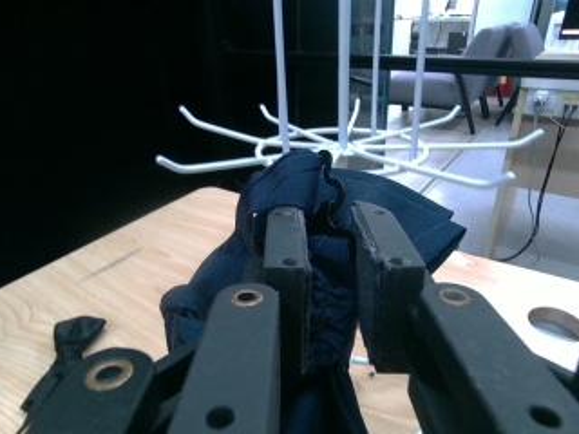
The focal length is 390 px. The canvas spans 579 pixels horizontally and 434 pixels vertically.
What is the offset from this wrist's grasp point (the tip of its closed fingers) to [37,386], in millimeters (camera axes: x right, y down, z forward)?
(-220, 134, 216)

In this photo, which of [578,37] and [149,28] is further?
[578,37]

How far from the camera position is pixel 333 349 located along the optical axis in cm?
9.0

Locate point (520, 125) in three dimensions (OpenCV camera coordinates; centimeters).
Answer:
(77.4, -30.6, 129.9)

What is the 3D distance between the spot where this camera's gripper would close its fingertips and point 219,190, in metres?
0.590

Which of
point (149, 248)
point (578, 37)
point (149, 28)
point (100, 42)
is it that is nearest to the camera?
point (149, 248)

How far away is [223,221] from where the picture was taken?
58.4 centimetres

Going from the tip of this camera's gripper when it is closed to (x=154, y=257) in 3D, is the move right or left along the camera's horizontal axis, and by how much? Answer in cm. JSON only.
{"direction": "left", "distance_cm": 18.4}

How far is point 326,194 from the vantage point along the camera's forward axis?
116mm

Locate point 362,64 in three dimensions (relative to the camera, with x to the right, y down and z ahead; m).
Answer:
(0.211, -0.439, 1.125)

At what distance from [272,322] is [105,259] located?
51.0 centimetres

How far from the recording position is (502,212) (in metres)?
1.501

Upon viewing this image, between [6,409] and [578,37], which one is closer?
[6,409]

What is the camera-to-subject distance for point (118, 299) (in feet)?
1.436

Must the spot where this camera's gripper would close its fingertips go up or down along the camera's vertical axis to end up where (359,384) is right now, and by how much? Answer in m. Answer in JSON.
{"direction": "down", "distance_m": 0.131}

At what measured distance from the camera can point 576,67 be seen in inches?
34.38

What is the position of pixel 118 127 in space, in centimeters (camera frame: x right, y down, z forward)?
(-54.5, -28.6, 126.0)

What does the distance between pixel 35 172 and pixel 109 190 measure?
0.237 metres

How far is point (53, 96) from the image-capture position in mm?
1076

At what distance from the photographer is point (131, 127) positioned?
130.0cm

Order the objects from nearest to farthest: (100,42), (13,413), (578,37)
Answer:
(13,413) → (100,42) → (578,37)

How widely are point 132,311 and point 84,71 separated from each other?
0.979 metres

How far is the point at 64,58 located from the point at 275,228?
4.076 feet

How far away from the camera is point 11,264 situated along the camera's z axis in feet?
3.567

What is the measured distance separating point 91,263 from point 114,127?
874 millimetres

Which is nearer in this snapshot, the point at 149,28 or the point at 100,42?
the point at 100,42

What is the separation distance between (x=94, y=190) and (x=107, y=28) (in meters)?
0.488
